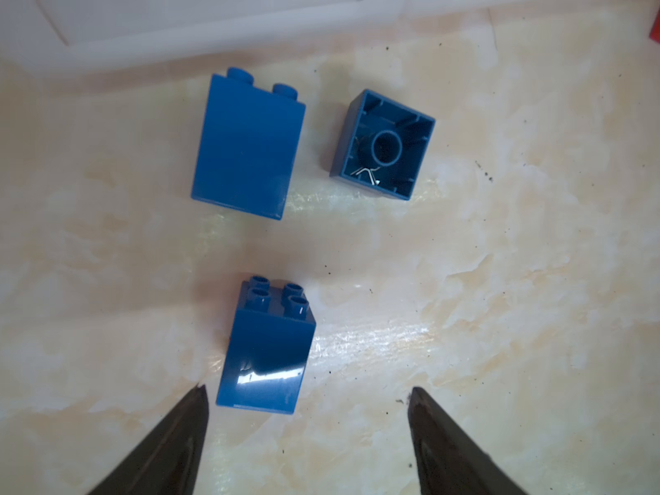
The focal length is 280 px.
**Question:** Depth check: is the beige marbled tabletop located at (517, 299) in front of the small blue studded plastic brick located at (267, 360) from the camera's point of view?
**Answer:** no

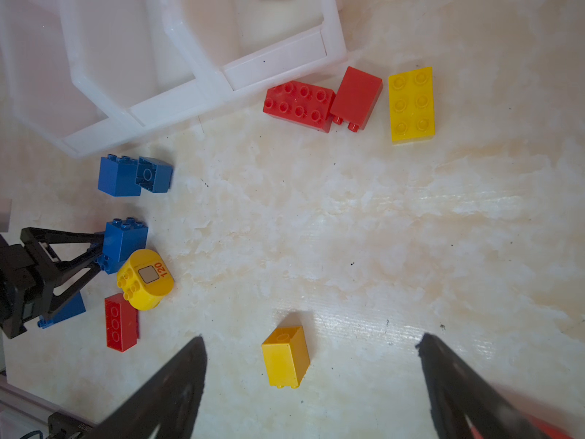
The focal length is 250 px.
**Question:** Depth check: is the spot at pixel (276, 319) in front of the spot at pixel (444, 235) from the camera's point of view?
**Answer:** no

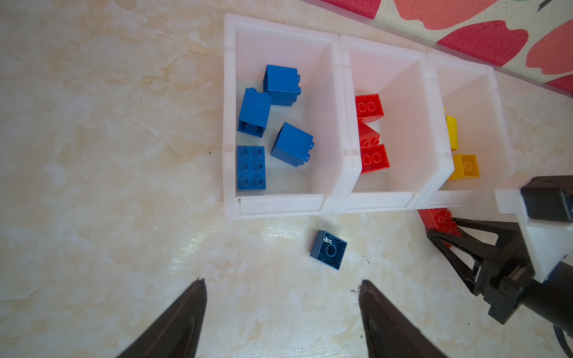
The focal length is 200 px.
**Question:** Depth check: is the loose blue lego located at (329, 249) in front of the oblong red lego located at (439, 220) from the camera's point of view?
**Answer:** yes

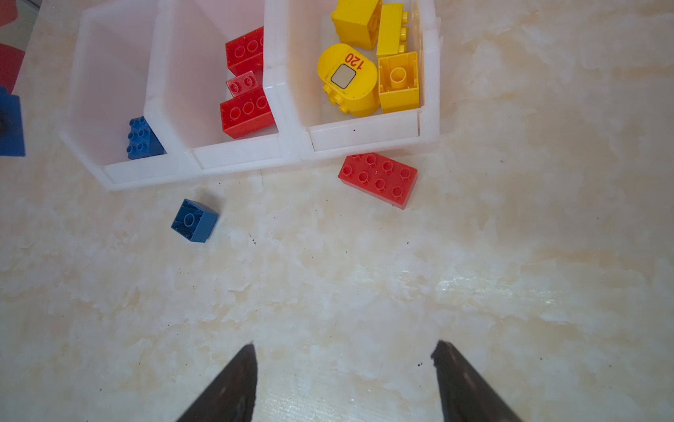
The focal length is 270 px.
**Question:** Depth check: is the red oblong lego located at (378, 180) in front of the loose blue lego located at (194, 220) from the camera's point of view?
**Answer:** yes

